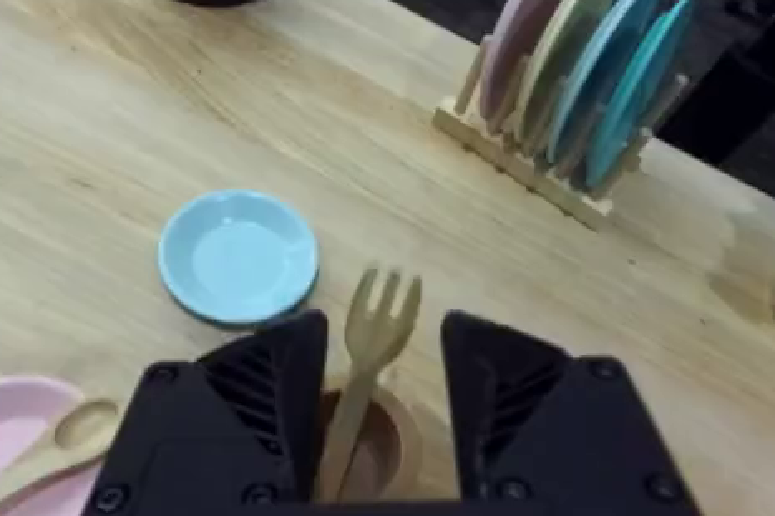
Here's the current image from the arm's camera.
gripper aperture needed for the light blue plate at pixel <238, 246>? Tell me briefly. About 0.08 m across.
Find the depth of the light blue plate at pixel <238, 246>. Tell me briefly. Approximately 0.32 m.
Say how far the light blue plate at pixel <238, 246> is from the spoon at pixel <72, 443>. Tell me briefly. I get 0.12 m.
